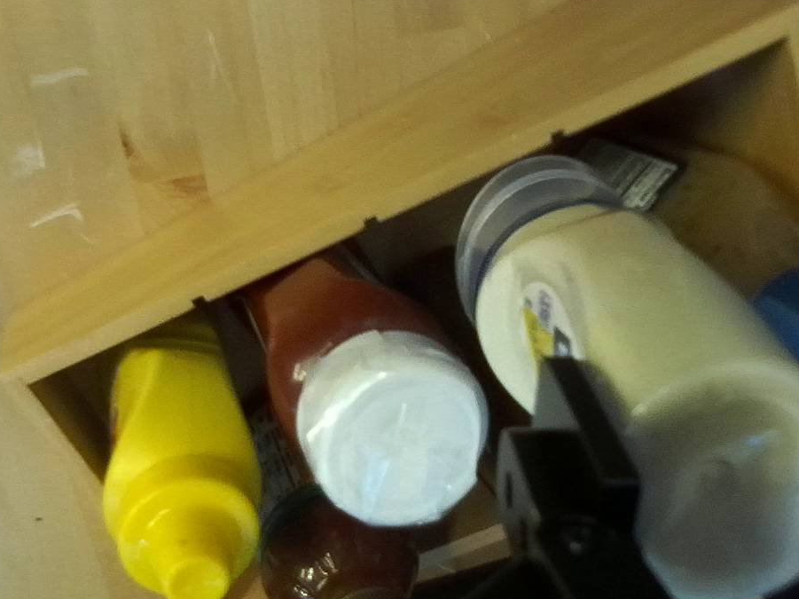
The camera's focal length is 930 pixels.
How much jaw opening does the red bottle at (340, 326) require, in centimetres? 5.0 centimetres
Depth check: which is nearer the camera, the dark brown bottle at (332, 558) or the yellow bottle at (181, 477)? the yellow bottle
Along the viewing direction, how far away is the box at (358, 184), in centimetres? 31.0 centimetres
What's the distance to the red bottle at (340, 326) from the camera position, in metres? 0.268 metres
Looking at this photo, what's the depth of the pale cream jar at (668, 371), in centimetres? 14.5 centimetres
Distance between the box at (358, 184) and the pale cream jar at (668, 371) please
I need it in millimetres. 184 millimetres
